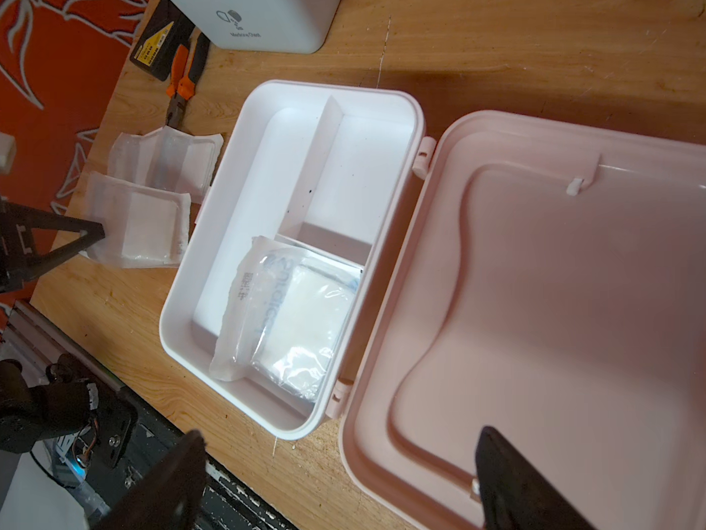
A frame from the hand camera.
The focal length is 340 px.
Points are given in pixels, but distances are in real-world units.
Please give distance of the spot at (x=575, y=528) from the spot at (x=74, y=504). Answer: 24.2in
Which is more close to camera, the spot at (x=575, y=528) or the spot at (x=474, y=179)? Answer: The spot at (x=575, y=528)
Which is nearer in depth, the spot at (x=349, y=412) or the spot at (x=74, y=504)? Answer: The spot at (x=349, y=412)
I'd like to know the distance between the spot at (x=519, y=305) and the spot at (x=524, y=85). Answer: 8.9in
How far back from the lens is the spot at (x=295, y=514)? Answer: 12.8in
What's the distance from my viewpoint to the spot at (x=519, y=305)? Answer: 7.8in
